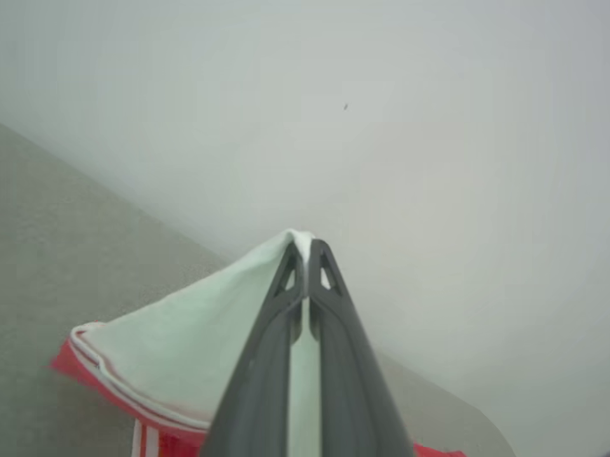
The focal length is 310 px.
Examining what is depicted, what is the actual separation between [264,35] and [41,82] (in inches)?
12.64

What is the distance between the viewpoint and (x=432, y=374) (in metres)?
0.712

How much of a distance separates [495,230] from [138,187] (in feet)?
2.103

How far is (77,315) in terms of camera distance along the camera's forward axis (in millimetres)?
224

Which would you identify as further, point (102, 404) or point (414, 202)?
point (414, 202)

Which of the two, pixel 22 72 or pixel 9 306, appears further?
pixel 22 72

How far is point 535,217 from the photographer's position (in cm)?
57.8

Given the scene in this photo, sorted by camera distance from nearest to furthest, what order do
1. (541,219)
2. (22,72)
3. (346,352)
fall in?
1. (346,352)
2. (22,72)
3. (541,219)

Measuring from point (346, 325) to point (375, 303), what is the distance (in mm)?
578

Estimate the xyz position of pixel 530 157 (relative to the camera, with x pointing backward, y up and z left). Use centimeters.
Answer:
(-53.2, 12.4, -39.5)

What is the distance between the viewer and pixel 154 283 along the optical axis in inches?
11.94

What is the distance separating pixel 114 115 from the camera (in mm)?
446

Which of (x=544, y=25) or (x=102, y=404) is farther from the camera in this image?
(x=544, y=25)

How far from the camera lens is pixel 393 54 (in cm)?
45.3

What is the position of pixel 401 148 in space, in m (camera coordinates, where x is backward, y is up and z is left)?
(-0.506, 0.131, -0.159)

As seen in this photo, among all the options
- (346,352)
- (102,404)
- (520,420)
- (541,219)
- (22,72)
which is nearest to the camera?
(346,352)

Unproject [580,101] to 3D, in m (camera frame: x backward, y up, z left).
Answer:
(-0.502, 0.213, -0.459)

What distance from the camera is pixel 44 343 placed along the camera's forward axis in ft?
0.637

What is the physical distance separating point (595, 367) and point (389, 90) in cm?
91.4

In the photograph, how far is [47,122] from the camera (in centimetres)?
43.9

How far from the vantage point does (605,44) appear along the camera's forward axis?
47.1 cm

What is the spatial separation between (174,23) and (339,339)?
493mm

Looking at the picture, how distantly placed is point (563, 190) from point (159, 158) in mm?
714
